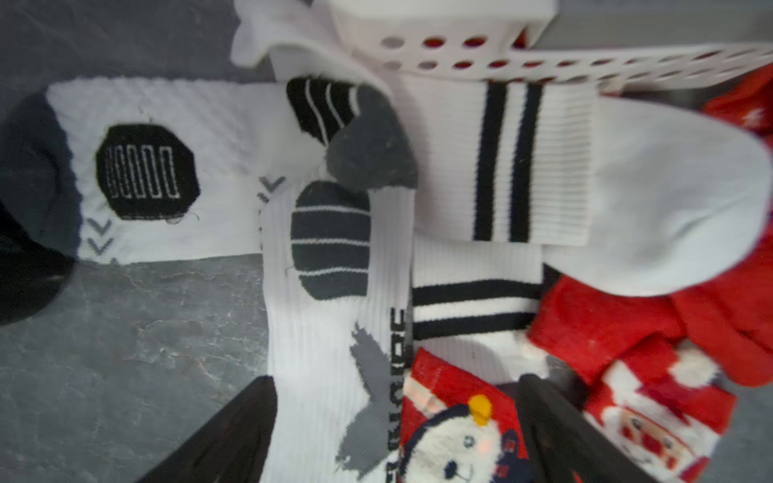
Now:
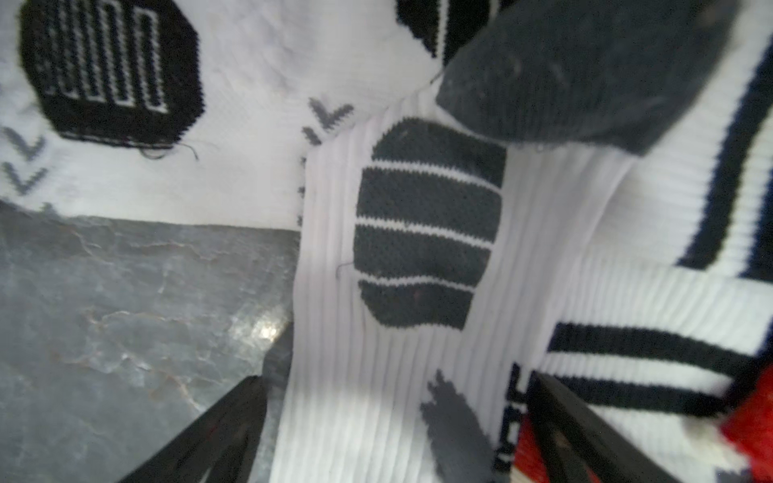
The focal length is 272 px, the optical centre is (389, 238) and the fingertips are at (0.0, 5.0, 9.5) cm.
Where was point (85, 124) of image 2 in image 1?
[135, 210]
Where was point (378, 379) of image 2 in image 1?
[321, 335]
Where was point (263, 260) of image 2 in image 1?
[244, 274]
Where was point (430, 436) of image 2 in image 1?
[358, 365]
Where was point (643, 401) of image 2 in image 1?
[493, 325]
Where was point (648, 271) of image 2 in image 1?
[468, 246]
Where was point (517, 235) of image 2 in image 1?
[382, 235]
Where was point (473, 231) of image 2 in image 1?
[356, 237]
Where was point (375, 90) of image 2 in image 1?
[296, 166]
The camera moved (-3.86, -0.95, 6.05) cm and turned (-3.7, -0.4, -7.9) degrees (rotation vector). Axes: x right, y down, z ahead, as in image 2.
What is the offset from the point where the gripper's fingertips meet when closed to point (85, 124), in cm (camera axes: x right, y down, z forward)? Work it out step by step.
Same point in image 1: (135, 210)
Lens distortion: small
Corrected for the turn = (135, 210) rotated by (3.7, 0.4, 7.9) degrees = (143, 157)
Shift in x = 143 − 85 = 58 px
Pixels from centre = 143 − 389 = -246 px
Depth = (focal length × move right − pixels from centre × move ahead) / shift = (272 × (-3.86) − (-246) × 6.05) / 58 = (-1049.92 − (-1488.3)) / 58 = 438.38 / 58 = 7.6 cm
Right of the camera ≈ -8.5 cm
Down from the camera ≈ -3.0 cm
Offset = (right, down, depth) − fingertips = (-8.5, -3.0, 7.6) − (0.0, 5.0, 9.5) = (-8.5, -8.0, -1.9) cm
Between the fingers? no
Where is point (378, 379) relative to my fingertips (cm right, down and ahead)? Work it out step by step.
Same point in image 1: (321, 335)
Lens distortion: small
Corrected for the turn = (321, 335) rotated by (3.7, 0.4, 7.9) degrees = (313, 306)
Shift in y = 306 − 379 = -73 px
Pixels from centre = 306 − 238 = 68 px
Depth = (focal length × move down − pixels from centre × move ahead) / shift = (272 × (-0.95) − 68 × 6.05) / (-73) = (-258.4 − 411.4) / (-73) = -669.8 / (-73) = 9.2 cm
Right of the camera ≈ -0.4 cm
Down from the camera ≈ 4.5 cm
Offset = (right, down, depth) − fingertips = (-0.4, 4.5, 9.2) − (0.0, 5.0, 9.5) = (-0.4, -0.5, -0.3) cm
Between the fingers? yes
